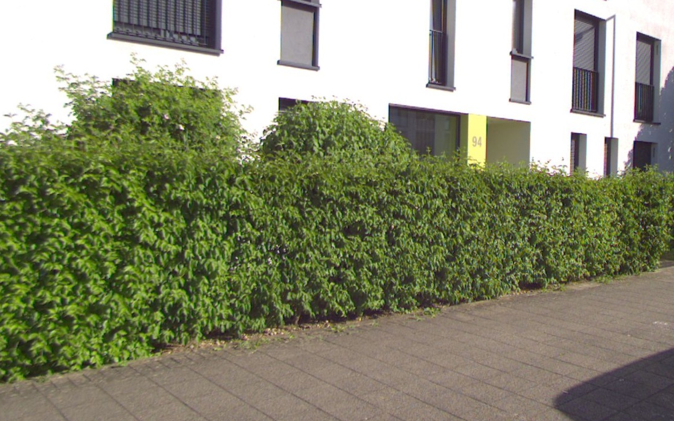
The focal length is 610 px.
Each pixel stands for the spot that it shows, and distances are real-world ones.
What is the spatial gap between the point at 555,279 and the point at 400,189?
3.09 m

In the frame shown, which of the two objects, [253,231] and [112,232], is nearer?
[112,232]

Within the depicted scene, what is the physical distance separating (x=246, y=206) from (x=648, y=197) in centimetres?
664

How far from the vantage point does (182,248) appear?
480 centimetres

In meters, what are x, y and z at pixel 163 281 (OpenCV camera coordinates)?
(-1.30, 0.52, 4.81)

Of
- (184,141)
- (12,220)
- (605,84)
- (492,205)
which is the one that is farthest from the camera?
(605,84)

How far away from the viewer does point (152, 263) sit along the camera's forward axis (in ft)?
15.4

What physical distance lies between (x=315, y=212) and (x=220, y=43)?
430 cm

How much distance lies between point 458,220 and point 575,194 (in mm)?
2179

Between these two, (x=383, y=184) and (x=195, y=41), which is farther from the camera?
(x=195, y=41)

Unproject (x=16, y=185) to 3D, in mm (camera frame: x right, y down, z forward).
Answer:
(-2071, -165, 4215)

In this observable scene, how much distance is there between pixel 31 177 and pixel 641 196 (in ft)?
26.1

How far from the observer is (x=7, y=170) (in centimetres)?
414

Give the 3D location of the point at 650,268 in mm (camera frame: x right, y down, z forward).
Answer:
(4915, 881, 9146)

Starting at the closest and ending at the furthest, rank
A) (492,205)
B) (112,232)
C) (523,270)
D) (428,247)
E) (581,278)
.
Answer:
1. (112,232)
2. (428,247)
3. (492,205)
4. (523,270)
5. (581,278)

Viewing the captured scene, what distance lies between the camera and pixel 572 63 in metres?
13.7

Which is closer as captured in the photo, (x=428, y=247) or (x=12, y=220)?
(x=12, y=220)

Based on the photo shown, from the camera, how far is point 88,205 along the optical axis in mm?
4397

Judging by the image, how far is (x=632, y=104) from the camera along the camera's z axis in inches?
605

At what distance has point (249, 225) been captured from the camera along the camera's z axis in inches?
201

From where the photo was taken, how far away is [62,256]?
4356mm

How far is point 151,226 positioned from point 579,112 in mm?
11912

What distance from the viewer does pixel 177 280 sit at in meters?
4.78
